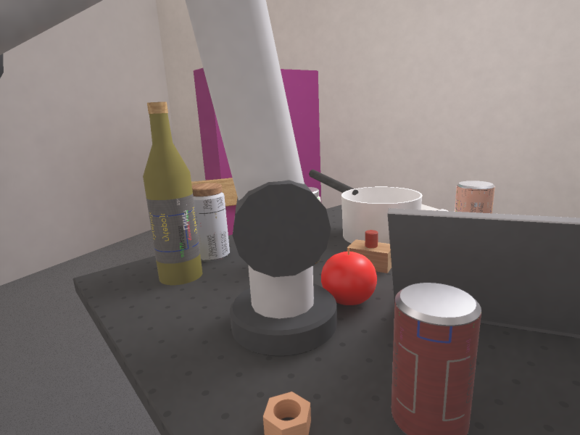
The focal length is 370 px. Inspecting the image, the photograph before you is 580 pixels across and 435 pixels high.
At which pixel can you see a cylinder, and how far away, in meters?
[371, 238], 0.645 meters

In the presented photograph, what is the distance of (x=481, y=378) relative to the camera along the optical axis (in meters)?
0.382

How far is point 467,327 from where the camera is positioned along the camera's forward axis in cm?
27.4

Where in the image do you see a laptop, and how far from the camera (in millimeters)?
(494, 264), 389 millimeters

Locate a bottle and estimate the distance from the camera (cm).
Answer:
(170,204), 59.4 cm

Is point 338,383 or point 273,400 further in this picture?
point 338,383

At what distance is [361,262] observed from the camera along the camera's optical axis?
51.5cm

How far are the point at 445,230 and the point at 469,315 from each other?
0.387 feet

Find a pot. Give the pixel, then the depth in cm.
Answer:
(369, 212), 73.4 cm

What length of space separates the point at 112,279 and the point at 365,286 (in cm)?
45.6

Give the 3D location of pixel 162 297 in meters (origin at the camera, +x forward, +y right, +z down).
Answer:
(0.589, -0.204, 0.128)

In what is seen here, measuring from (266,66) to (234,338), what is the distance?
0.323 meters

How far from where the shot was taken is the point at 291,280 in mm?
435

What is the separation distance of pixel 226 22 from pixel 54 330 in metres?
2.507

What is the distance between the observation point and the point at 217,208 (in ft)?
2.297

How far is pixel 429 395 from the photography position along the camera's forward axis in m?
0.292

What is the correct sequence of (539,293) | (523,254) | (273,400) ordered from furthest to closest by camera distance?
(539,293)
(523,254)
(273,400)

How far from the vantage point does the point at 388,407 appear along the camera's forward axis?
13.81 inches

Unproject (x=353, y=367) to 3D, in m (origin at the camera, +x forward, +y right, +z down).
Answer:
(0.406, 0.070, 0.167)

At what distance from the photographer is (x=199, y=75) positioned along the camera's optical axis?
7.110 ft

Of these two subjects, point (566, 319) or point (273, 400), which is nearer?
point (273, 400)
